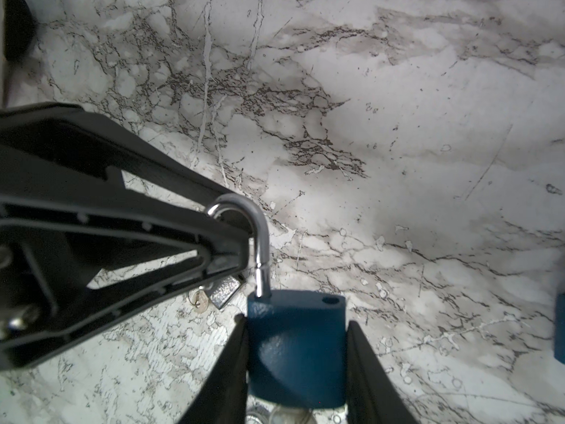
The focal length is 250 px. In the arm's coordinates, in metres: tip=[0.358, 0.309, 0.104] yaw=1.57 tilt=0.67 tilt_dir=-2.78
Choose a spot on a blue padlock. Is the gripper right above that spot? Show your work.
Blue padlock: pixel (295, 354)
Where the gripper would land: (299, 335)
Offset right in the image ≈ 0.002 m
Offset up in the image ≈ -0.002 m
Image right, in the arm's axes = (cos(yaw), sin(yaw)) = (cos(1.57), sin(1.57)) = (0.001, 1.000)
Image up, in the arm's axes = (-sin(yaw), cos(yaw)) = (-1.000, 0.001)
Move = offset right · image right + offset up · image up = 0.002 · (0.001, 1.000) + (-0.002) · (-1.000, 0.001) = (0.002, 0.002) m
Target = tip + move = (0.358, 0.309) + (0.002, 0.002) = (0.360, 0.311) m
Length of the move = √(0.002² + 0.002²) = 0.003 m
Lined up (within 0.02 m)? 0.003 < 0.02, so yes
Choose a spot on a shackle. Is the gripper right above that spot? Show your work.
Shackle: pixel (261, 232)
Where the gripper would land: (299, 335)
Offset right in the image ≈ -0.012 m
Offset up in the image ≈ 0.037 m
Image right, in the arm's axes = (cos(yaw), sin(yaw)) = (cos(1.57), sin(1.57)) = (0.001, 1.000)
Image up, in the arm's axes = (-sin(yaw), cos(yaw)) = (-1.000, 0.001)
Move = offset right · image right + offset up · image up = -0.012 · (0.001, 1.000) + 0.037 · (-1.000, 0.001) = (-0.037, -0.012) m
Target = tip + move = (0.358, 0.309) + (-0.037, -0.012) = (0.321, 0.297) m
Length of the move = √((-0.037)² + (-0.012)²) = 0.039 m
Lined up (within 0.02 m)? 0.039 ≥ 0.02, so no
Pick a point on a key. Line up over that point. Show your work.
Key: pixel (200, 301)
Where the gripper would land: (299, 335)
Offset right in the image ≈ -0.108 m
Offset up in the image ≈ -0.013 m (measured parallel to the ground, though from here the point appears above the landing spot)
Image right, in the arm's axes = (cos(yaw), sin(yaw)) = (cos(1.57), sin(1.57)) = (0.001, 1.000)
Image up, in the arm's axes = (-sin(yaw), cos(yaw)) = (-1.000, 0.001)
Move = offset right · image right + offset up · image up = -0.108 · (0.001, 1.000) + (-0.013) · (-1.000, 0.001) = (0.013, -0.108) m
Target = tip + move = (0.358, 0.309) + (0.013, -0.108) = (0.371, 0.201) m
Length of the move = √(0.013² + (-0.108)²) = 0.109 m
Lined up already (within 0.02 m)? 0.109 ≥ 0.02, so no
